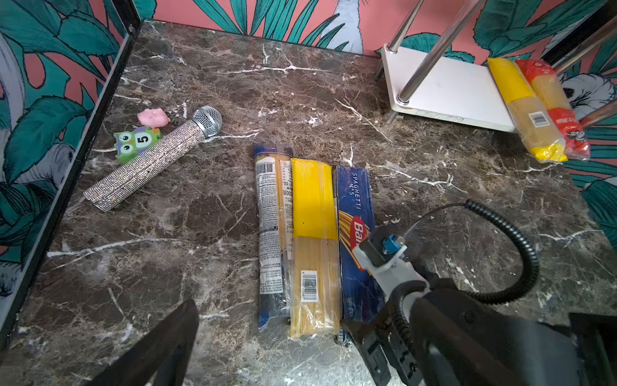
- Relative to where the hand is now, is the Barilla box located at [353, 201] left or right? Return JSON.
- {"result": "right"}
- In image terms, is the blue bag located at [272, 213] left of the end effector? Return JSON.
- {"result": true}
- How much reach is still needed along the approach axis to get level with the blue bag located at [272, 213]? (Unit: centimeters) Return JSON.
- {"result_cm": 23.2}
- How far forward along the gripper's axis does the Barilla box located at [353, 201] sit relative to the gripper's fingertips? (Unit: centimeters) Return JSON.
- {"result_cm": 26.9}
